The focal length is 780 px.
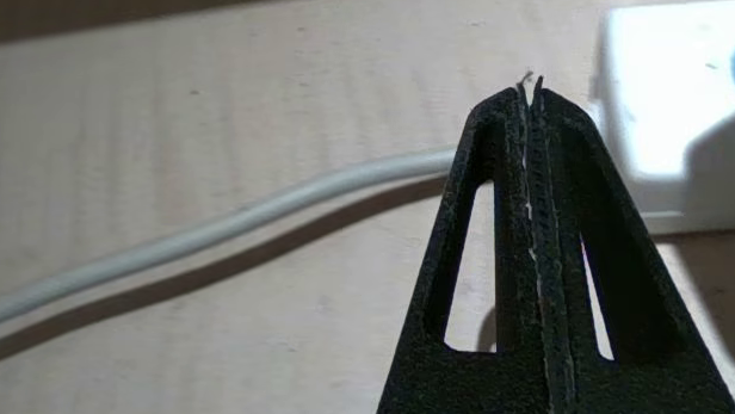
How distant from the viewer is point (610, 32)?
18.0cm

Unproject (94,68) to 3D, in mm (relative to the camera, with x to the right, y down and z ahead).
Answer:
(-85, -44, 252)

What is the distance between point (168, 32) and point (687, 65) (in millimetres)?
162

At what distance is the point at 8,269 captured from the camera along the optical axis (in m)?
0.222

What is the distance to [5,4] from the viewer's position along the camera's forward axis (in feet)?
0.911

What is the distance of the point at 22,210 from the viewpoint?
0.231 meters

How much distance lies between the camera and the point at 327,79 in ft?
0.754

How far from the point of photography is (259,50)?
9.50 inches

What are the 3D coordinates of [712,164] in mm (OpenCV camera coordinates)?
(74, -9, 159)

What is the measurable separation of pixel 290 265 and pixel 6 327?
7.5 centimetres

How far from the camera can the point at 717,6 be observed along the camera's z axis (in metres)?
0.174

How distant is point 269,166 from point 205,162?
0.062 ft

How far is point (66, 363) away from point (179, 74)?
0.089 metres

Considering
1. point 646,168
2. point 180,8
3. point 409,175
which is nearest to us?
point 646,168

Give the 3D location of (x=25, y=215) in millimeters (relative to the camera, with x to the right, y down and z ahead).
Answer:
(-94, 2, 230)

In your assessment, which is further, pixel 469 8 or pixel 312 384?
pixel 469 8

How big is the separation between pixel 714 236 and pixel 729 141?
0.101 feet

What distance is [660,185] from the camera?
16.3cm

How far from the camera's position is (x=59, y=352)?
0.206 meters

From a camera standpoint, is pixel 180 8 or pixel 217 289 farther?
pixel 180 8

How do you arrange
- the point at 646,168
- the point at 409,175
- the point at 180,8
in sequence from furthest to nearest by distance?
the point at 180,8 → the point at 409,175 → the point at 646,168
